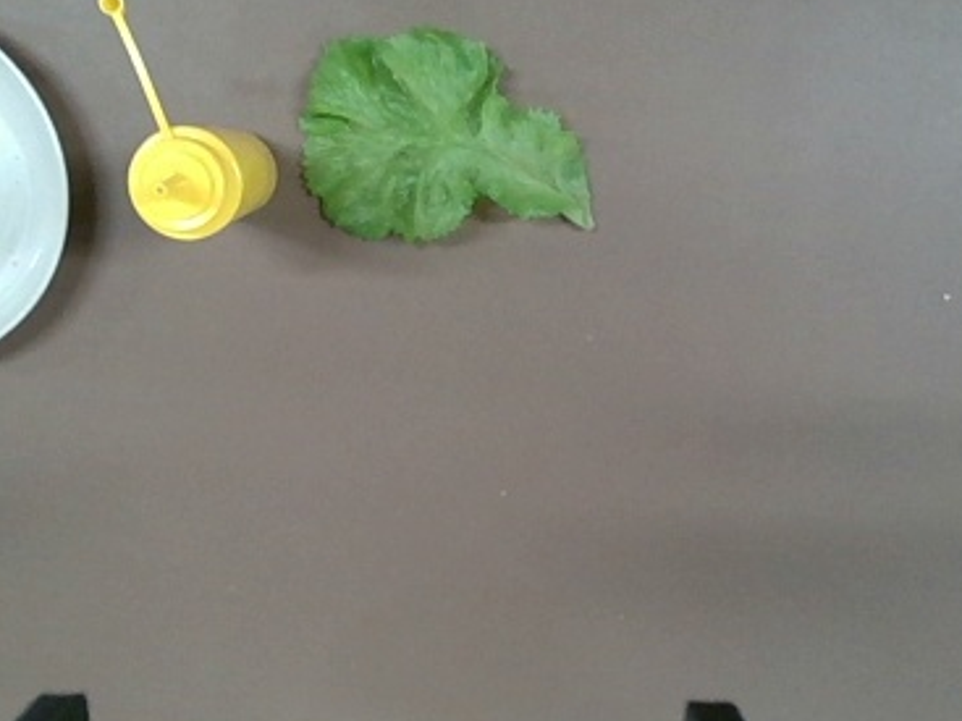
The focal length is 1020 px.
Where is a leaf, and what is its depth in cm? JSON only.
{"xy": [412, 129], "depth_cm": 55.2}
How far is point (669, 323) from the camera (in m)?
0.59
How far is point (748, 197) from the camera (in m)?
0.57
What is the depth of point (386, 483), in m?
0.60
